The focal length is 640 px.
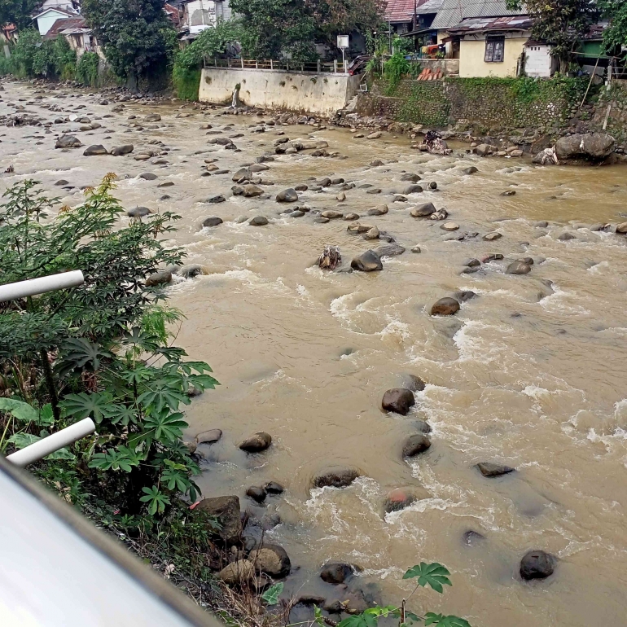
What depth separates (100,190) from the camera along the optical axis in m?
6.82

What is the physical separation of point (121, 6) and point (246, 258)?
2629 cm

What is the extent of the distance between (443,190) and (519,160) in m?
3.92

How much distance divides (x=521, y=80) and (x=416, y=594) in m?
18.0

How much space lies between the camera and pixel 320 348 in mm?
8461

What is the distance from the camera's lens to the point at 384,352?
8266mm

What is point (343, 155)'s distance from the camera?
19594mm

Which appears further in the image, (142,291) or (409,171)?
(409,171)

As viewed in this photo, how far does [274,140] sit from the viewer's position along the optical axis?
2208 cm

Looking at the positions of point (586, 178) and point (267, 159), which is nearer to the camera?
point (586, 178)

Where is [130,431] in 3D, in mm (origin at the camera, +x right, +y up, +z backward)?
(-1310, -843, -4609)

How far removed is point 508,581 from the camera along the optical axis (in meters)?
4.96

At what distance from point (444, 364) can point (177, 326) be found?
12.6 ft

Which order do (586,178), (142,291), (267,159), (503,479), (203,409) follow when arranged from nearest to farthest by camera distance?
(142,291), (503,479), (203,409), (586,178), (267,159)

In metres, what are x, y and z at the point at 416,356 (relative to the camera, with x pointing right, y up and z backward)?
(1.31, -0.54, -8.16)

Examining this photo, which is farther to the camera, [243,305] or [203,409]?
[243,305]

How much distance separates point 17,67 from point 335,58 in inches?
1380

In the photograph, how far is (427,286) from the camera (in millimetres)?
10141

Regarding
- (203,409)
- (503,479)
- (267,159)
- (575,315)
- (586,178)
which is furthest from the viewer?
(267,159)

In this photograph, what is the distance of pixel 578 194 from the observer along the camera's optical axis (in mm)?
14547

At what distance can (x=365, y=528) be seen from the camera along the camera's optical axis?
215 inches

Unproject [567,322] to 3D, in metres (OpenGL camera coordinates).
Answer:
(3.50, -0.12, -8.86)

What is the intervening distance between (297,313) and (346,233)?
143 inches
